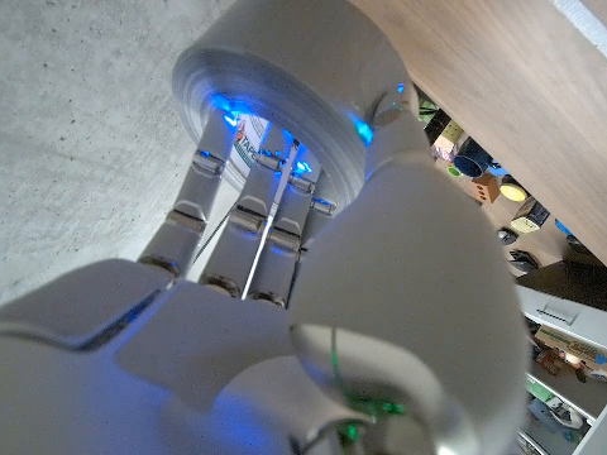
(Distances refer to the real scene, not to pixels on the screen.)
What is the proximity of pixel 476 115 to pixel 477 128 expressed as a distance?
3.7cm

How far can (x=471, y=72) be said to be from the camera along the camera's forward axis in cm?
46.9

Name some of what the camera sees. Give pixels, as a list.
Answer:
- tape roll (285, 87)

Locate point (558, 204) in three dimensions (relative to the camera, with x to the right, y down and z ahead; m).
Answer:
(0.555, -0.047, 0.583)

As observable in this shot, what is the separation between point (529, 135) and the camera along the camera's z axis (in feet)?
1.605

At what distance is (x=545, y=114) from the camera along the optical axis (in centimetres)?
42.9

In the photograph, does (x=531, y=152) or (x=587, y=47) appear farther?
(x=531, y=152)

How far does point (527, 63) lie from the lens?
1.262ft

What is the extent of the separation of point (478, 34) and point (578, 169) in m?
0.290

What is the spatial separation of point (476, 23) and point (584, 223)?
47.9 centimetres

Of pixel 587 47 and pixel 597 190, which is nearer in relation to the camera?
pixel 587 47

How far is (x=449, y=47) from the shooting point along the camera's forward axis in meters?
0.460

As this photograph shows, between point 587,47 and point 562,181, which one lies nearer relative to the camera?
point 587,47

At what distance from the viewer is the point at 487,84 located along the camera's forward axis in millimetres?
465

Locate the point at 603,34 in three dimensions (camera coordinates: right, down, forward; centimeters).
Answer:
(33.1, -19.6, 29.7)

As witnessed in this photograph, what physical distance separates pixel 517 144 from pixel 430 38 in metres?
0.255

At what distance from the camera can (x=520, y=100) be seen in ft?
1.454

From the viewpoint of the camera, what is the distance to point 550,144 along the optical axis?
471 mm
